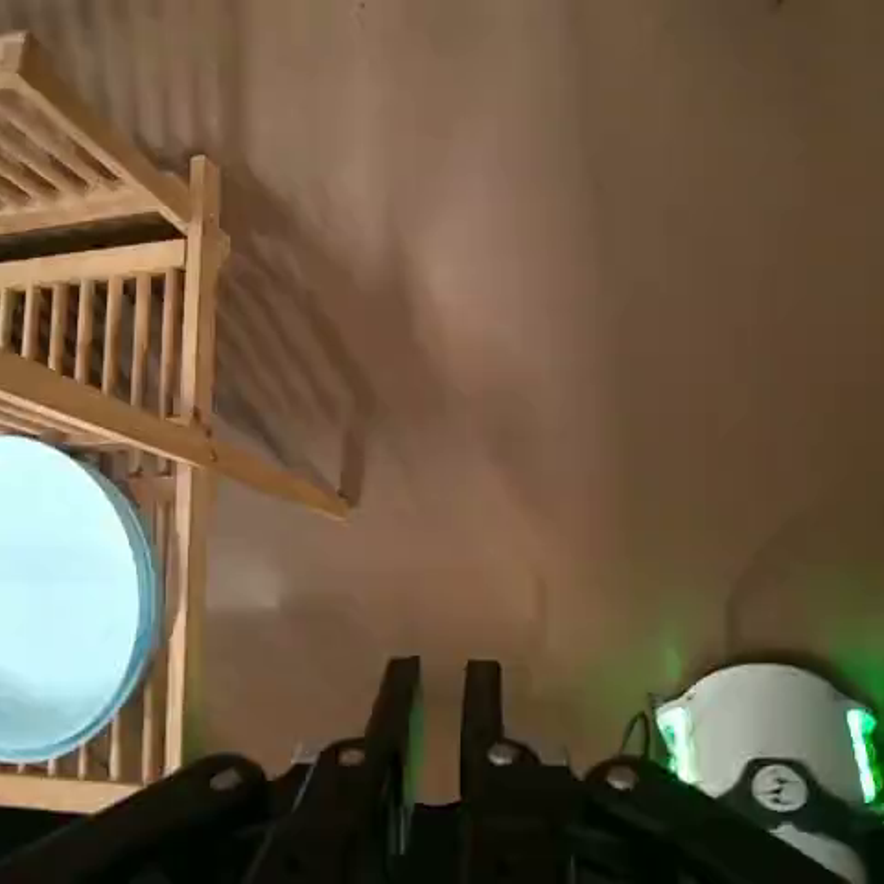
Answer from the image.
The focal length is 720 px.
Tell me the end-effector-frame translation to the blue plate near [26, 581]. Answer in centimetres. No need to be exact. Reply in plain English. It's 28 cm to the left, 6 cm down and 28 cm forward in the gripper's frame.
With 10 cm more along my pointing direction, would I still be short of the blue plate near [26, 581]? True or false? true
